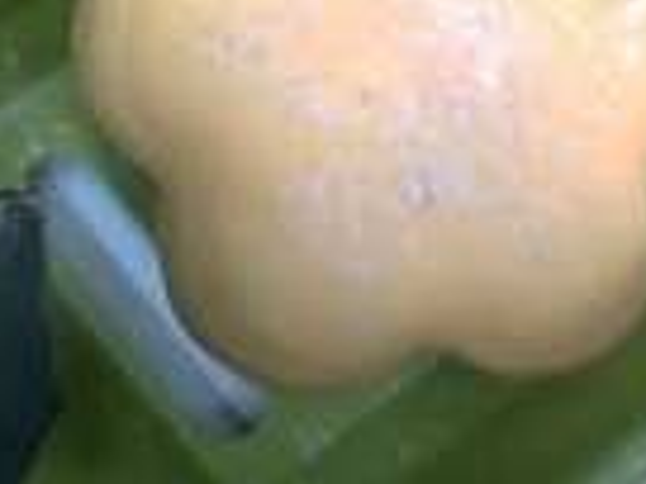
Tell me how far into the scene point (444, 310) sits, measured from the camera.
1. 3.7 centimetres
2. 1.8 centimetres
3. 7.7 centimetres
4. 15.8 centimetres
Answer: 3. 7.7 centimetres
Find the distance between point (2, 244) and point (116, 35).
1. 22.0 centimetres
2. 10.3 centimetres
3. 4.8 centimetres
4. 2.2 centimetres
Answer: 4. 2.2 centimetres
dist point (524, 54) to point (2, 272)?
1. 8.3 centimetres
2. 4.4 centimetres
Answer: 2. 4.4 centimetres
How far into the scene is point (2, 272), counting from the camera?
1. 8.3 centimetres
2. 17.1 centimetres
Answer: 1. 8.3 centimetres
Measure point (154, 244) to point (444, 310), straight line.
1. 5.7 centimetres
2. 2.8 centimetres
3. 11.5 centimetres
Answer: 1. 5.7 centimetres
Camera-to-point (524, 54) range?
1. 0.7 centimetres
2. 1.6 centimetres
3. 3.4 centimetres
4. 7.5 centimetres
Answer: 4. 7.5 centimetres
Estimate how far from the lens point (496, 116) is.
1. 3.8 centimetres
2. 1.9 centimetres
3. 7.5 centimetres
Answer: 3. 7.5 centimetres
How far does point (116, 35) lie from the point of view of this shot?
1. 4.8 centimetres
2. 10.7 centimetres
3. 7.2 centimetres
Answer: 3. 7.2 centimetres
